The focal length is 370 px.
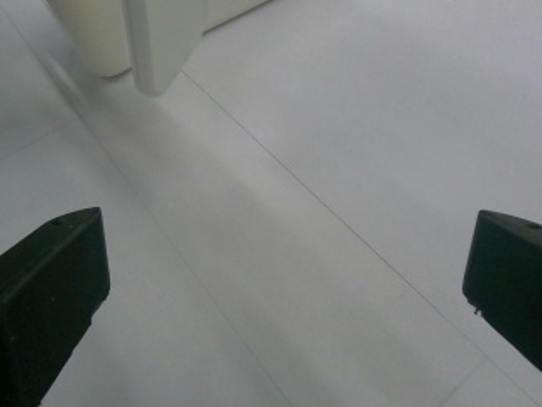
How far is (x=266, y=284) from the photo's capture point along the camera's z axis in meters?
0.216

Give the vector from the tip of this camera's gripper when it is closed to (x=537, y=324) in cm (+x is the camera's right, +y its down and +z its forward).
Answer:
(5.2, 1.8, -3.5)

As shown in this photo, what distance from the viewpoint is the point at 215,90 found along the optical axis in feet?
0.989

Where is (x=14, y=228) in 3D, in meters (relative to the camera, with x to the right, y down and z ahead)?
(-0.175, 0.017, 0.240)

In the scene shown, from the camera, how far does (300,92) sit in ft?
0.974

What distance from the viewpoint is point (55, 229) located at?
0.251 ft

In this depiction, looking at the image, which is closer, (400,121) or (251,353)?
(251,353)

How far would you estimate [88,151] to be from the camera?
273mm

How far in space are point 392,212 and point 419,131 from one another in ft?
0.242

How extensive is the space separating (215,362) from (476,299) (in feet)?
0.470

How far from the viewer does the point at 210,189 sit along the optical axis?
25.2 centimetres

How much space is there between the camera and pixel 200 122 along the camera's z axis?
0.932 feet

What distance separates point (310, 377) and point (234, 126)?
18.0 centimetres

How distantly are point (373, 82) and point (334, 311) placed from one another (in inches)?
7.42

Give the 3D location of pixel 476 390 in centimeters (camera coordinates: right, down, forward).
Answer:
(10.1, 9.2, 18.6)

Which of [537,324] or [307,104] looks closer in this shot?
[537,324]

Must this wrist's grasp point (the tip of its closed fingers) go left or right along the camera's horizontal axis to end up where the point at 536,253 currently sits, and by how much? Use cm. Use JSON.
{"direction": "right", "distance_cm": 5.1}

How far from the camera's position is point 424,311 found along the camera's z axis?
20.6cm

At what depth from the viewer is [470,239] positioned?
0.745 ft

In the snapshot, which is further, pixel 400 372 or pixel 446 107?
pixel 446 107

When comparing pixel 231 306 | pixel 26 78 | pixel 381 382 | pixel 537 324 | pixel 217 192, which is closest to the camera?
pixel 537 324

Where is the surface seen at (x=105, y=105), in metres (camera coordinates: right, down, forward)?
(-0.137, -0.081, 0.297)

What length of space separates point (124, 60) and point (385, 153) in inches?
8.80

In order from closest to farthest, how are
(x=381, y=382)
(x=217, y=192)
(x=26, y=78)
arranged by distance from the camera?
1. (x=381, y=382)
2. (x=217, y=192)
3. (x=26, y=78)

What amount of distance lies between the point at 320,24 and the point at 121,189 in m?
0.233

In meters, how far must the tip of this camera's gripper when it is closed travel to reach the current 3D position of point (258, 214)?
0.128

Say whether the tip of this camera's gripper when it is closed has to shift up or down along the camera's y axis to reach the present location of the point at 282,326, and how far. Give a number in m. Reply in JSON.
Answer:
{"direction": "down", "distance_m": 0.061}
